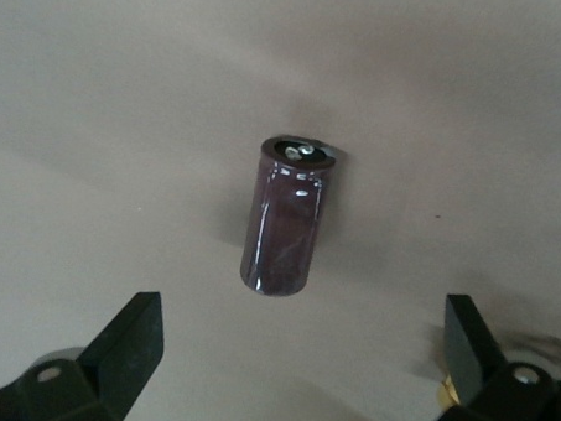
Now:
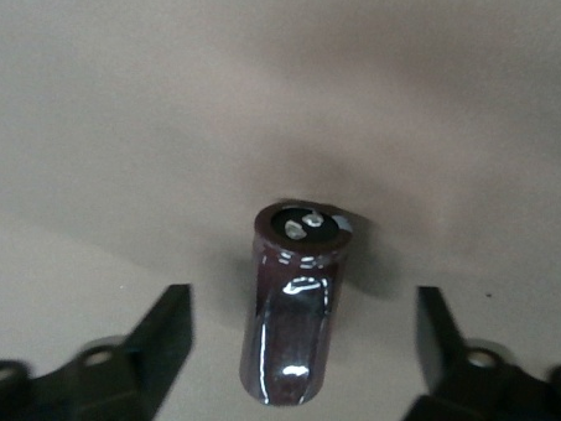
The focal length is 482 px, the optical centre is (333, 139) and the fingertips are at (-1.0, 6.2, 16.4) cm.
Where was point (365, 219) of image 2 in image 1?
[346, 153]
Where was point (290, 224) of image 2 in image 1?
[289, 149]
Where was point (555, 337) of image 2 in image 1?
[485, 250]
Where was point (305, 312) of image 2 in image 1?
[298, 217]
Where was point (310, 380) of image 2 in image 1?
[299, 275]
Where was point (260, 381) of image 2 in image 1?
[259, 274]
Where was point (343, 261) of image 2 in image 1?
[329, 180]
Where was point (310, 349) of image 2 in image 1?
[300, 249]
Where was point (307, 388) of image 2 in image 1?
[296, 281]
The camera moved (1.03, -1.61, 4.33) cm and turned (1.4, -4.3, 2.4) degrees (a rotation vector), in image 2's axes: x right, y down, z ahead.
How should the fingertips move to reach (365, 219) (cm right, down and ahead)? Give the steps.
Same point in image 1: (346, 153)
Lens distortion: small
Corrected for the turn = (346, 153) rotated by (-1.4, 4.3, -2.4) degrees = (383, 164)
Parallax in y = 164 - 219 = -55 px
Pixels from centre = 164 - 139 = 25 px
Depth = (focal length × move down - pixels from centre × move ahead) / parallax = (482 × (-1.61) - 25 × 4.33) / (-55) = (-776.02 - 108.25) / (-55) = -884.27 / (-55) = 16.1 cm
Right of the camera = (x - centre x) × depth / focal length = (365 - 333) × 16.1 / 482 = 1.1 cm
Down from the camera = (y - centre y) × depth / focal length = (219 - 139) × 16.1 / 482 = 2.7 cm
From the fingertips = (right, down, depth) - fingertips = (1.1, 2.7, 16.1) - (-1.0, 6.2, 16.4) = (2.1, -3.5, -0.3) cm
Between the fingers? no
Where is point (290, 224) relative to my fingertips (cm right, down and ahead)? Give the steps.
Same point in image 1: (289, 149)
Lens distortion: small
Corrected for the turn = (289, 149) rotated by (-1.4, 4.3, -2.4) degrees = (326, 162)
Parallax in y = 162 - 224 = -62 px
Pixels from centre = 162 - 139 = 23 px
Depth = (focal length × move down - pixels from centre × move ahead) / parallax = (482 × (-1.61) - 23 × 4.33) / (-62) = (-776.02 - 99.59) / (-62) = -875.61 / (-62) = 14.1 cm
Right of the camera = (x - centre x) × depth / focal length = (290 - 333) × 14.1 / 482 = -1.3 cm
Down from the camera = (y - centre y) × depth / focal length = (224 - 139) × 14.1 / 482 = 2.5 cm
From the fingertips = (right, down, depth) - fingertips = (-1.3, 2.5, 14.1) - (-1.0, 6.2, 16.4) = (-0.3, -3.7, -2.3) cm
Between the fingers? no
